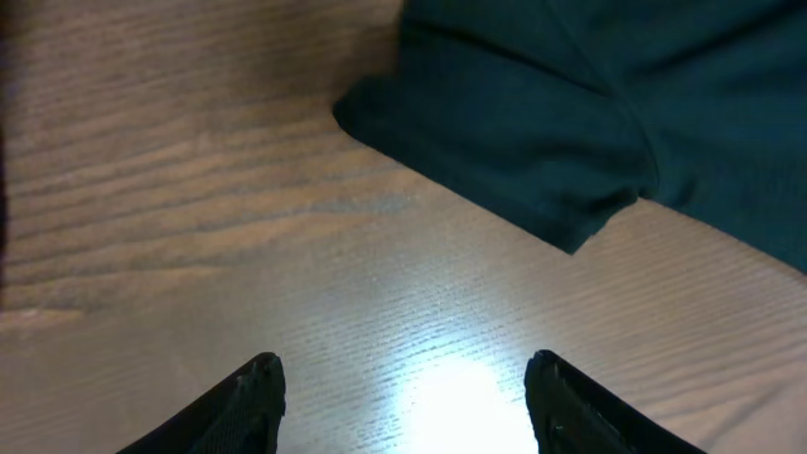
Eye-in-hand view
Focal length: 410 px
Quick one: lateral offset from the jaws to the black garment at (568, 106)? Should be 90 mm right.
Please tell me if, in the camera image, the end effector must shift up or down to be aimed at the black garment at (568, 106). That's a move up.
Along the gripper's forward direction, how far do the fingertips have left to the black garment at (568, 106)? Something like 164 mm.
